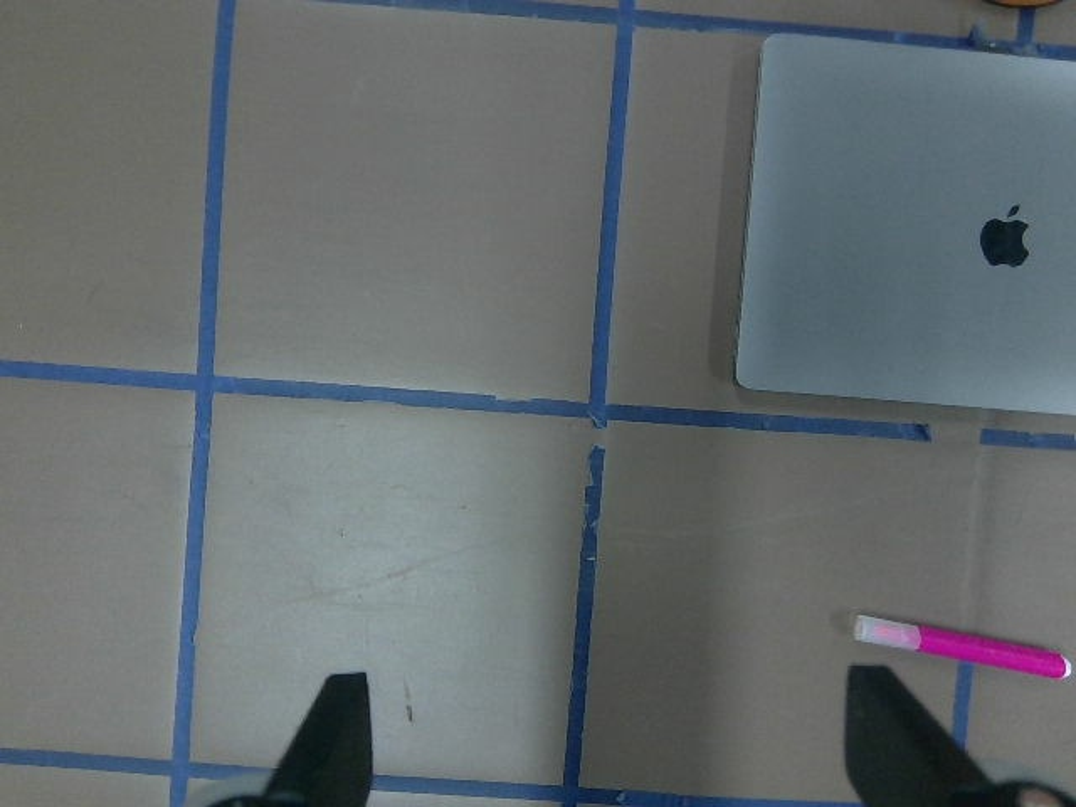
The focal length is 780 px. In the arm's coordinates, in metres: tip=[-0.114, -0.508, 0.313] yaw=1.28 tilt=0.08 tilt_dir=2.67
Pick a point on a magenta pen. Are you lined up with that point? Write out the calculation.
Magenta pen: pixel (972, 648)
Spot straight below the gripper: (555, 487)
Offset right in the picture ≈ 0.253 m
Offset up in the picture ≈ -0.100 m
Picture right, in the arm's axes = (cos(yaw), sin(yaw)) = (cos(1.28), sin(1.28)) = (0.287, 0.958)
Picture up, in the arm's axes = (-sin(yaw), cos(yaw)) = (-0.958, 0.287)
Move = offset right × picture right + offset up × picture up = 0.253 × (0.287, 0.958) + (-0.100) × (-0.958, 0.287) = (0.168, 0.214) m
Goal = tip + move = (-0.114, -0.508) + (0.168, 0.214) = (0.054, -0.294) m
Distance to move = √(0.168² + 0.214²) = 0.272 m
Lined up (within 0.02 m)? 0.272 ≥ 0.02, so no
